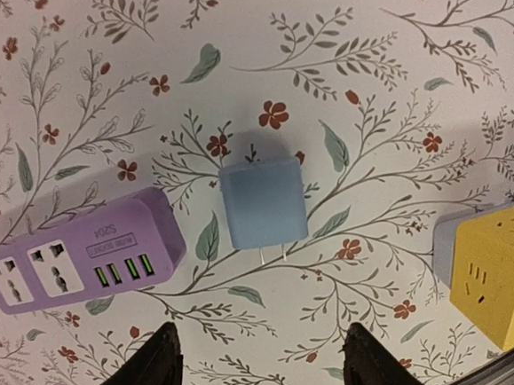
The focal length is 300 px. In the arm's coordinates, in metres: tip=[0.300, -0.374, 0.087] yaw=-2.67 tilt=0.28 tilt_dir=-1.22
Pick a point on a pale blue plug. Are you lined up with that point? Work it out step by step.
Pale blue plug: pixel (263, 192)
Spot straight below the gripper: (257, 247)
Gap right in the image: about 0.003 m
Gap up in the image: about 0.039 m
Image right, in the arm's axes = (cos(yaw), sin(yaw)) = (cos(-2.67), sin(-2.67)) = (-0.891, -0.454)
Image up, in the arm's axes = (-sin(yaw), cos(yaw)) = (0.454, -0.891)
Move = gap right * image right + gap up * image up = 0.003 * (-0.891, -0.454) + 0.039 * (0.454, -0.891) = (0.015, -0.036) m
New position = tip + move = (0.300, -0.374) + (0.015, -0.036) = (0.315, -0.410) m
Distance to move = sqrt(0.015^2 + (-0.036)^2) = 0.039 m
Lined up (within 0.02 m)? 0.039 >= 0.02, so no
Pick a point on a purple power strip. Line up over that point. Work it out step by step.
Purple power strip: pixel (125, 247)
Spot straight below the gripper: (257, 247)
Gap right in the image: about -0.070 m
Gap up in the image: about 0.010 m
Image right, in the arm's axes = (cos(yaw), sin(yaw)) = (cos(-2.67), sin(-2.67)) = (-0.891, -0.454)
Image up, in the arm's axes = (-sin(yaw), cos(yaw)) = (0.454, -0.891)
Move = gap right * image right + gap up * image up = -0.070 * (-0.891, -0.454) + 0.010 * (0.454, -0.891) = (0.067, 0.023) m
New position = tip + move = (0.300, -0.374) + (0.067, 0.023) = (0.367, -0.351) m
Distance to move = sqrt(0.067^2 + 0.023^2) = 0.071 m
Already lined up (within 0.02 m)? 0.071 >= 0.02, so no
